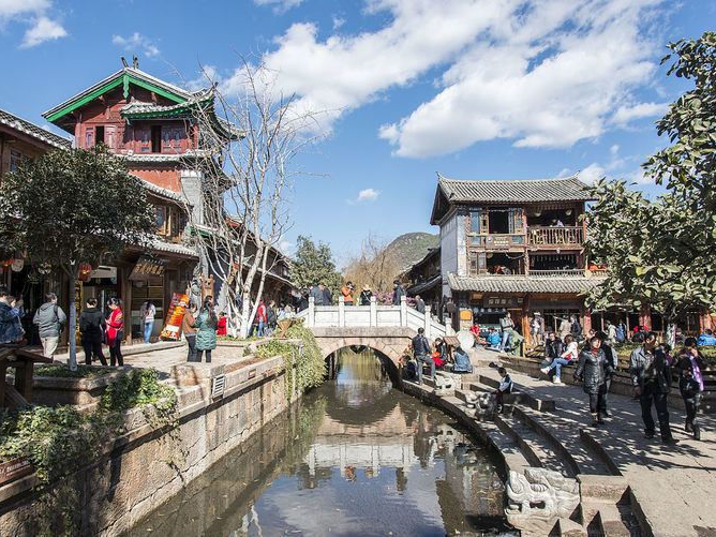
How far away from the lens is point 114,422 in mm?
6366

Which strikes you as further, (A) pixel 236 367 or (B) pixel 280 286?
(B) pixel 280 286

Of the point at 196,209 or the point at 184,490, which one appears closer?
the point at 184,490

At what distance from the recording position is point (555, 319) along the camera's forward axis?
2603 cm

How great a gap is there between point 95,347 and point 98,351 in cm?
9

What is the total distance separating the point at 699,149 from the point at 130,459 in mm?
7306

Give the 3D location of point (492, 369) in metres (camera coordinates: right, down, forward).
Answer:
(4.40, 3.30, 17.36)

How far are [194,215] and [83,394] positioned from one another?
14.8 m

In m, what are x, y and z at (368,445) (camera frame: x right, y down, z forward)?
(0.23, 4.11, 12.25)

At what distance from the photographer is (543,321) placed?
26.0 metres

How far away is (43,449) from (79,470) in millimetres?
784

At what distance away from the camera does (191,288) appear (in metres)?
19.7

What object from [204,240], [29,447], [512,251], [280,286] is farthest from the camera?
[280,286]

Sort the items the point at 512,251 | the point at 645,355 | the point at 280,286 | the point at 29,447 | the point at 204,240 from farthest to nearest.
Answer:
the point at 280,286 → the point at 512,251 → the point at 204,240 → the point at 645,355 → the point at 29,447

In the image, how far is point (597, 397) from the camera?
889 centimetres

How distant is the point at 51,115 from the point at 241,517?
844 inches

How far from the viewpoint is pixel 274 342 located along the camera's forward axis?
14.8 meters

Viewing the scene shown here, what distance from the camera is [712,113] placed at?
17.6 feet

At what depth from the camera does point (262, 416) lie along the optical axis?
12876mm

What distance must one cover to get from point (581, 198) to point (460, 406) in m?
16.7

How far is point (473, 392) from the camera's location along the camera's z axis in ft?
44.0

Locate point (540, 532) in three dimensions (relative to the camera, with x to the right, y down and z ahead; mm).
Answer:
(2101, 3034, 6111)

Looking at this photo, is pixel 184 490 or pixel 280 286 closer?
pixel 184 490
